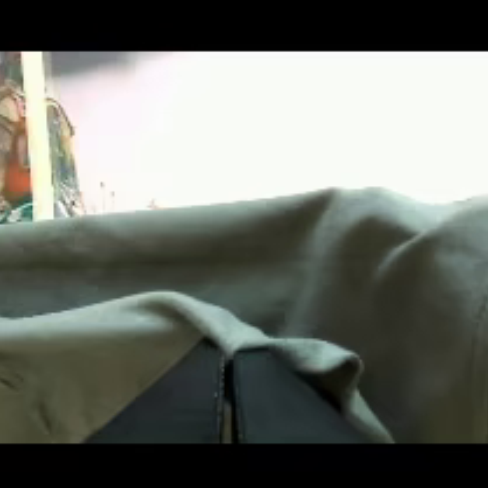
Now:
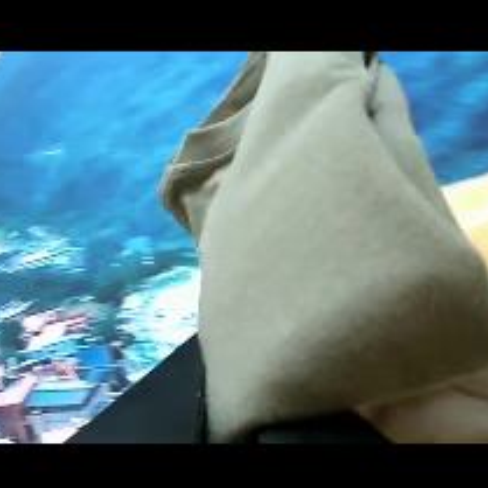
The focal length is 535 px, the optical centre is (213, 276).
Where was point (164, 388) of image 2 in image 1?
on the gripper
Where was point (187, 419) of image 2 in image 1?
on the gripper
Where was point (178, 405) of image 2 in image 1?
on the gripper
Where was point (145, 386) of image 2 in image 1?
on the gripper
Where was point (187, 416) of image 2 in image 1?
on the gripper
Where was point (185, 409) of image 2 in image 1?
on the gripper
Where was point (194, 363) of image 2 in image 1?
on the gripper
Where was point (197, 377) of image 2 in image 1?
on the gripper
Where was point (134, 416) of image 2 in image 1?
on the gripper
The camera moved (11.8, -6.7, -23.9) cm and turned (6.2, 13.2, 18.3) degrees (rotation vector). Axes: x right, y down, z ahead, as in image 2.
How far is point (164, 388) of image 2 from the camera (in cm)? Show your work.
In image 1: it moves with the camera, so can't triangulate
Depth by eye: about 11.9 cm
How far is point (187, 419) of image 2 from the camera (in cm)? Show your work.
In image 1: it moves with the camera, so can't triangulate
Depth by eye: about 10.8 cm
